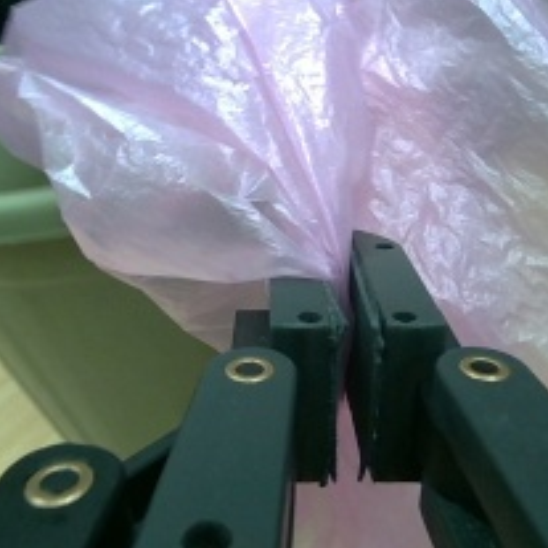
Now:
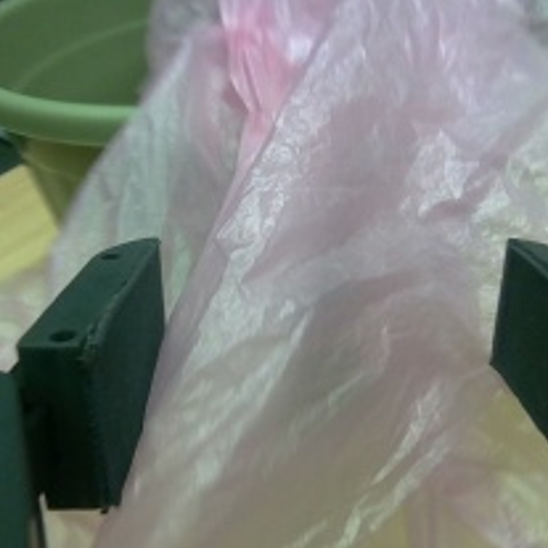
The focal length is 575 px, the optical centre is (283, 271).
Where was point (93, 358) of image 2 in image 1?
on the gripper
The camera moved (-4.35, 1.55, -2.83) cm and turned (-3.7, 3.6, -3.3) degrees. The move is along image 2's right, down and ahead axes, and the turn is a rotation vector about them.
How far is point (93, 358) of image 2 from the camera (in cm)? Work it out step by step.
In image 1: it moves with the camera, so can't triangulate
Depth by eye ≈ 7.2 cm
